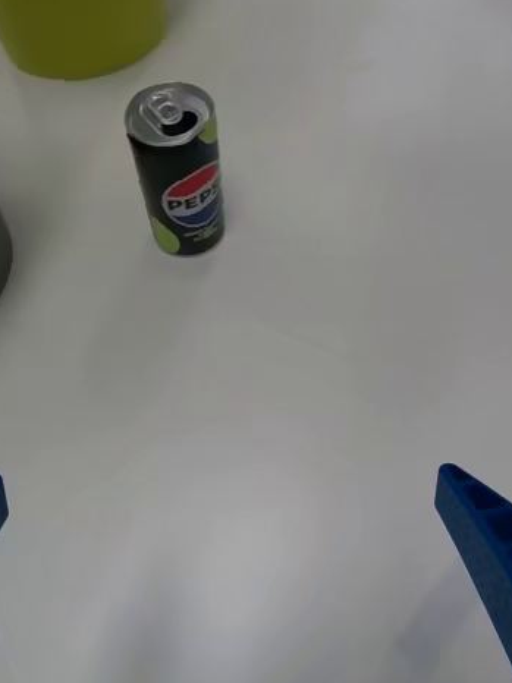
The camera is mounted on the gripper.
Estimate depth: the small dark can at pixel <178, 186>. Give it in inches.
Around 13.4 inches
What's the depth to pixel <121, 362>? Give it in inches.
Around 14.4 inches
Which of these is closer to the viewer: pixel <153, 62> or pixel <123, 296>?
Pixel <123, 296>
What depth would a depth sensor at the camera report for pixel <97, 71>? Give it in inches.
Around 19.5 inches
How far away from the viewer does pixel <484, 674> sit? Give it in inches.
Around 11.3 inches
